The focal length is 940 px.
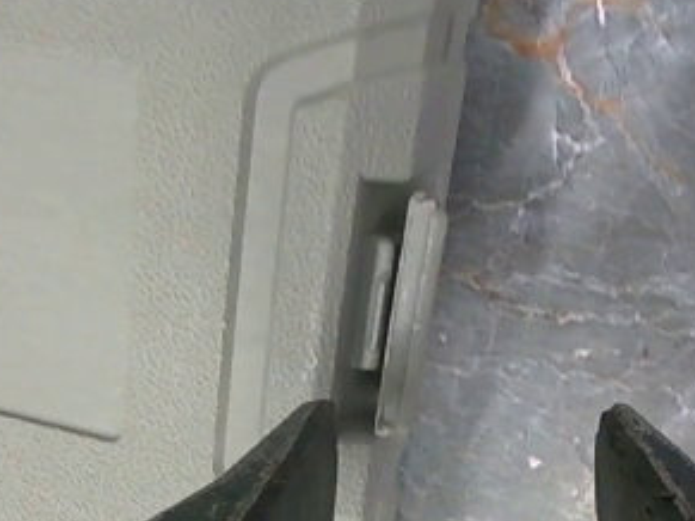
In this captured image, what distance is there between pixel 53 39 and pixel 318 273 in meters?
0.055

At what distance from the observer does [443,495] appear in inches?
8.13

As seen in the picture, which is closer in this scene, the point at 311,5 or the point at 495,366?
the point at 311,5

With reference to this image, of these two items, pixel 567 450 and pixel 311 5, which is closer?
pixel 311 5

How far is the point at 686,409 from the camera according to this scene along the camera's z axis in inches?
7.29

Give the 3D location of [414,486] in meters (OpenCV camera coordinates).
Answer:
(0.015, 0.051, 0.208)

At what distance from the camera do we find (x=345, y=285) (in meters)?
0.152

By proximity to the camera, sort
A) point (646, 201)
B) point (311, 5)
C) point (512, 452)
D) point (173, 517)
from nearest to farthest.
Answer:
point (173, 517)
point (311, 5)
point (646, 201)
point (512, 452)

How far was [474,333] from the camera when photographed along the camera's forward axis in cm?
19.6

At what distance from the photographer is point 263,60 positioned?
14.7cm

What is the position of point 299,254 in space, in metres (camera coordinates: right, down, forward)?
(-0.007, -0.001, 0.152)

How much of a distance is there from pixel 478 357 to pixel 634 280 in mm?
37

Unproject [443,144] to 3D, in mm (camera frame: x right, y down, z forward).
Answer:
(17, -20, 163)

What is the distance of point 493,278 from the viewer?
19.2 cm

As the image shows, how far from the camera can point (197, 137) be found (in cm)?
15.3

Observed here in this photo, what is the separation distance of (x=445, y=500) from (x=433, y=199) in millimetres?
81

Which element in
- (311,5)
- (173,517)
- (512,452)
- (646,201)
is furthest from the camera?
(512,452)

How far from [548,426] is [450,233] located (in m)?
0.047

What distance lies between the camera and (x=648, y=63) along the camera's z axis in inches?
6.81

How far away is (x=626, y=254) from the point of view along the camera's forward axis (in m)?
0.182

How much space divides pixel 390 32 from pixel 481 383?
3.33 inches

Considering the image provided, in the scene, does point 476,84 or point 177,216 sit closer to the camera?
point 177,216
